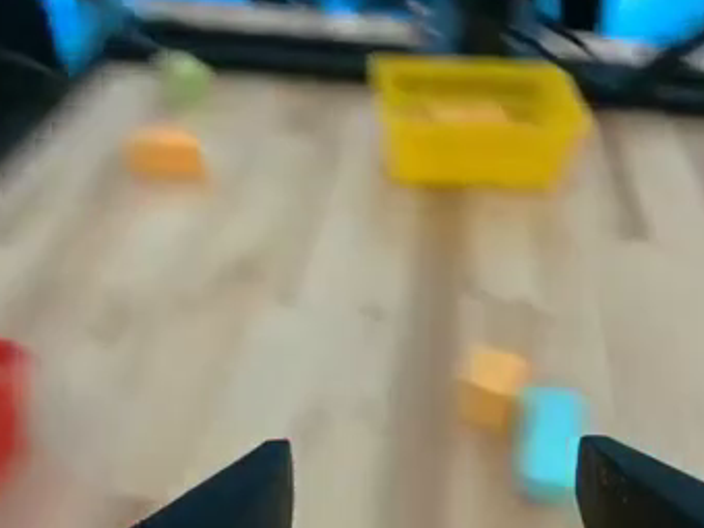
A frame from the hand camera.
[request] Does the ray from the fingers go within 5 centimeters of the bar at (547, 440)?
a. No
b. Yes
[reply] a
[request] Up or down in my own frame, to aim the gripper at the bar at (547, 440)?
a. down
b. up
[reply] a
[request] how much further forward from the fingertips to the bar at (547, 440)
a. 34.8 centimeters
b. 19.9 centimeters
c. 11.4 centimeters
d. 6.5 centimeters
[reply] b
